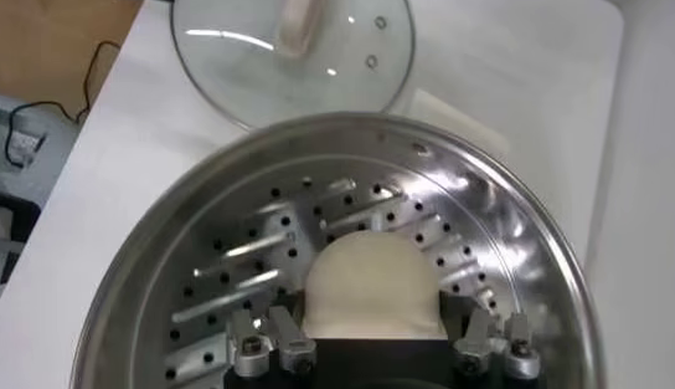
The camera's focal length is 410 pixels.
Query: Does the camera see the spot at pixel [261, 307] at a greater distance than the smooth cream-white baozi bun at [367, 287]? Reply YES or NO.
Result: YES.
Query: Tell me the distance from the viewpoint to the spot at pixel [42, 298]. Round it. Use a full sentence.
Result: Along the camera's viewing axis, the spot at pixel [42, 298] is 40 centimetres out.
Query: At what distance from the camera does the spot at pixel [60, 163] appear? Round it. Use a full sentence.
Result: In this image, the depth of the spot at pixel [60, 163] is roughly 91 centimetres.
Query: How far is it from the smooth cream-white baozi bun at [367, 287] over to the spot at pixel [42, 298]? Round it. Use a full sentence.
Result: Taking depth into account, the smooth cream-white baozi bun at [367, 287] and the spot at pixel [42, 298] are 35 centimetres apart.
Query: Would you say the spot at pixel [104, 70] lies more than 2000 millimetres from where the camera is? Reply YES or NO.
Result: NO.
